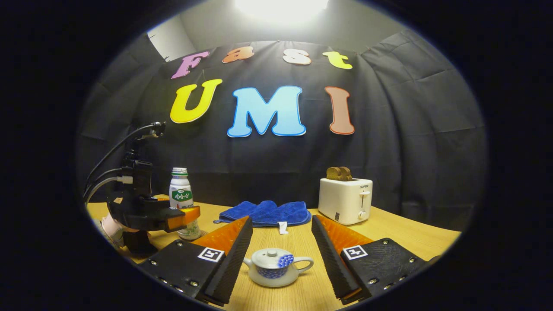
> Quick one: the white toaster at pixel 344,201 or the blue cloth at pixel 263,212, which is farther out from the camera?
blue cloth
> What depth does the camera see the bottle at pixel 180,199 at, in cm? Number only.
22.0
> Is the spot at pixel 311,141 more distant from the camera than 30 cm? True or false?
true
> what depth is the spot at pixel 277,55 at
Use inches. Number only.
30.3
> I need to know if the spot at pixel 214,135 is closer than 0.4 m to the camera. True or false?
false
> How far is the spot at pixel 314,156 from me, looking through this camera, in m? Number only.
0.631
